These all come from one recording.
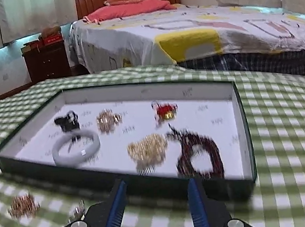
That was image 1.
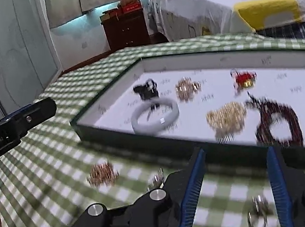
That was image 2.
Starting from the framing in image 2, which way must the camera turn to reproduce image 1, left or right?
Right.
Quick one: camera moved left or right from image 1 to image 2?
Left.
